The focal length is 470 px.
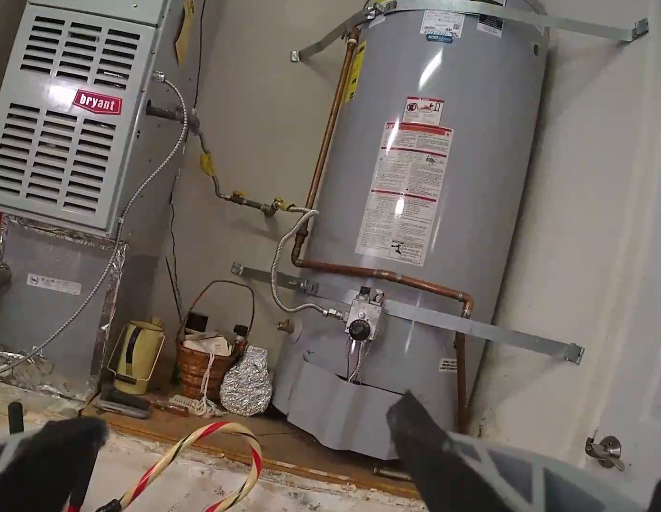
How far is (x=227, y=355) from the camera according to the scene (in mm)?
1346

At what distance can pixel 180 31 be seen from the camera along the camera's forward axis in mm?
1207

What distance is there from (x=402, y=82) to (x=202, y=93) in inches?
32.75

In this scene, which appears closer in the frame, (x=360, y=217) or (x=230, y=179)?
(x=360, y=217)

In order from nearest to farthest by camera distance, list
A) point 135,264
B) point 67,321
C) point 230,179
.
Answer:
point 67,321
point 135,264
point 230,179

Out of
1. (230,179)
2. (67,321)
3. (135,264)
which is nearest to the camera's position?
(67,321)

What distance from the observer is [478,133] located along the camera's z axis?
132.1 cm

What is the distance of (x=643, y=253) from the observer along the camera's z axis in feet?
3.51

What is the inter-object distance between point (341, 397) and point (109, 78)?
0.96 m

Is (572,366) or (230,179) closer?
(572,366)

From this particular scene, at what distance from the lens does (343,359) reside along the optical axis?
4.014 ft

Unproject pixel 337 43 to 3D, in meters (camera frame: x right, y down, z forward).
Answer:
(0.039, -0.846, 1.872)

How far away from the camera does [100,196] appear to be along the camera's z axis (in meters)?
1.00

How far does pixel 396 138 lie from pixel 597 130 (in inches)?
21.54

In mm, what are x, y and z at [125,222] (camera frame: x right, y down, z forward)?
(-507, -94, 1102)

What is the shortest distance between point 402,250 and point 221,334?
59.5 cm

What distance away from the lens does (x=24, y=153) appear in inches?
38.27

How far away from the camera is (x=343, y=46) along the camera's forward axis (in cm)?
187.1

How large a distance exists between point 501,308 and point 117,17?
4.400 feet

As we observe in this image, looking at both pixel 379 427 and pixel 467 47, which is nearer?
pixel 379 427

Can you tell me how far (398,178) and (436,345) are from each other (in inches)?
18.16

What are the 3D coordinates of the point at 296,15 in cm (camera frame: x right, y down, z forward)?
(-11.9, -97.2, 186.9)

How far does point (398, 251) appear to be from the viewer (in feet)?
4.19
